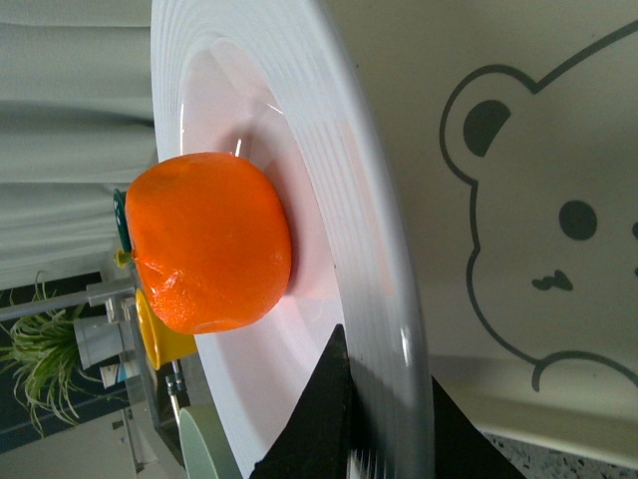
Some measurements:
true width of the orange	5.3 cm
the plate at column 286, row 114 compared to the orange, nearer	the plate
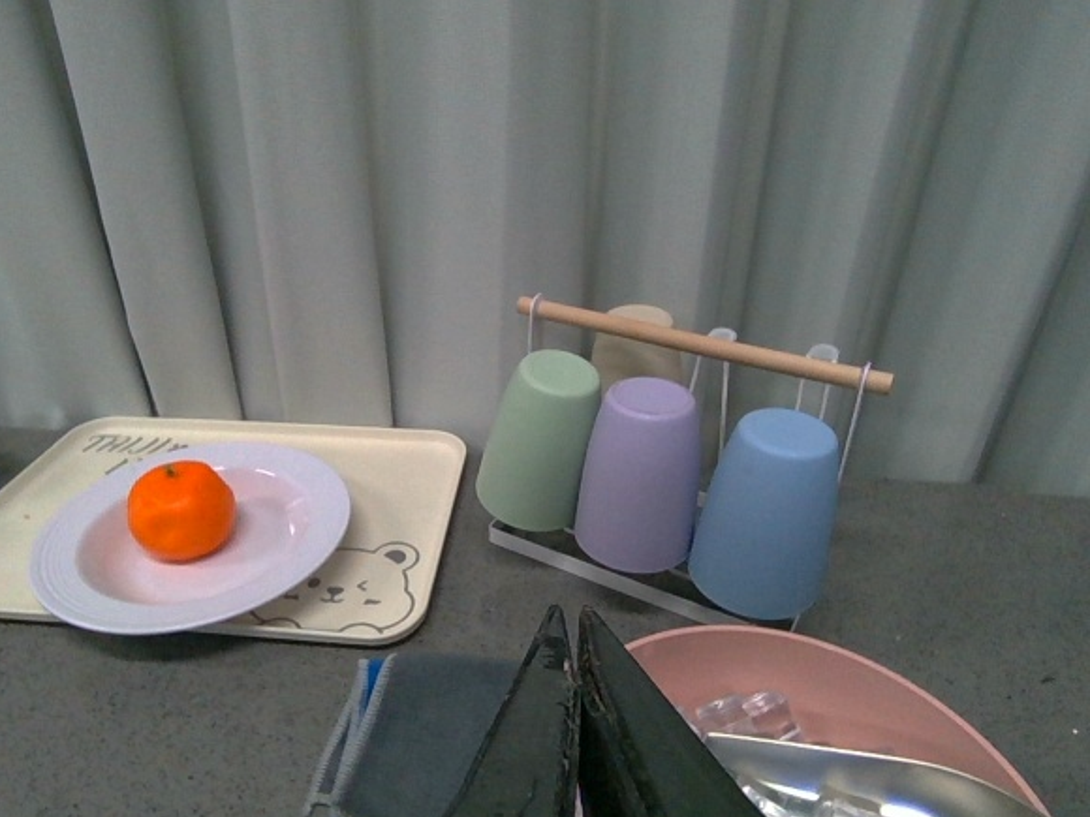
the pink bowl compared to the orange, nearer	the pink bowl
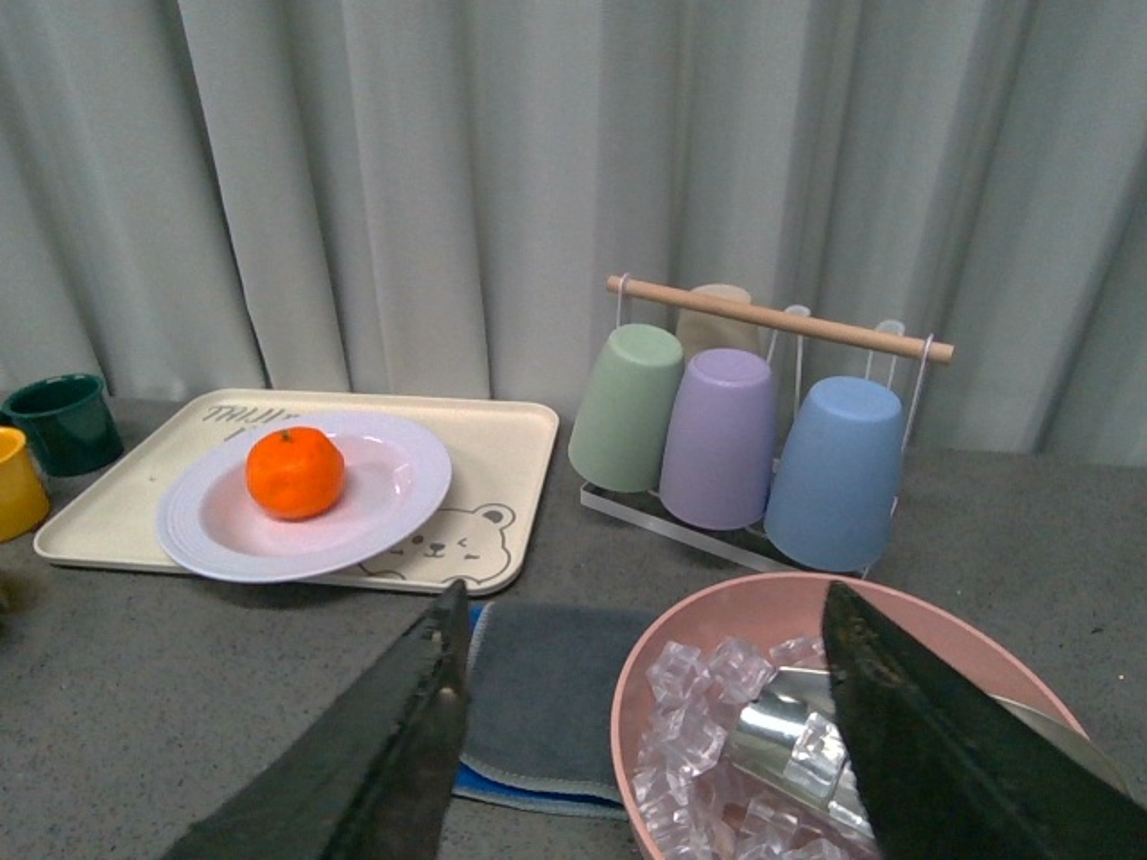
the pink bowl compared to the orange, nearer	the pink bowl
